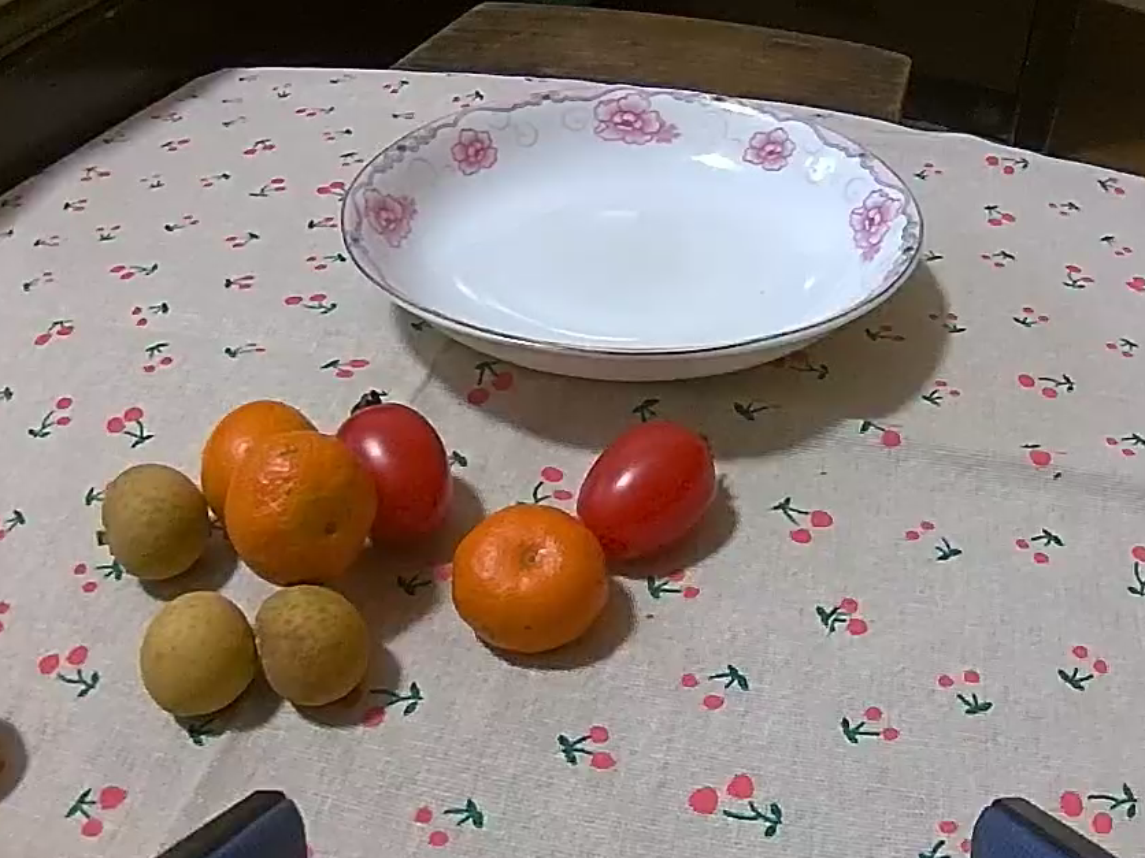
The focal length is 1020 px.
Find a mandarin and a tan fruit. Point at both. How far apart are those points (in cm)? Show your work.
Mandarin: pixel (533, 564), depth ≈ 22.1 cm
Tan fruit: pixel (312, 639), depth ≈ 20.8 cm
Difference in the image plane ≈ 4.9 cm
Depth difference = 22.1 - 20.8 = 1.3 cm
Straight-line distance = √(difference in the image plane² + depth difference²) = √(4.9² + 1.3²) = 5.1 cm
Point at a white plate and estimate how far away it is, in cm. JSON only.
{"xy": [578, 231], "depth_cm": 34.8}
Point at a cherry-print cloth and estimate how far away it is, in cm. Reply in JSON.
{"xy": [1111, 534], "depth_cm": 26.1}
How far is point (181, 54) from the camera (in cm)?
48.0
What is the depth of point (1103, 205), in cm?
39.0
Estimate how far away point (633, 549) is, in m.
0.242
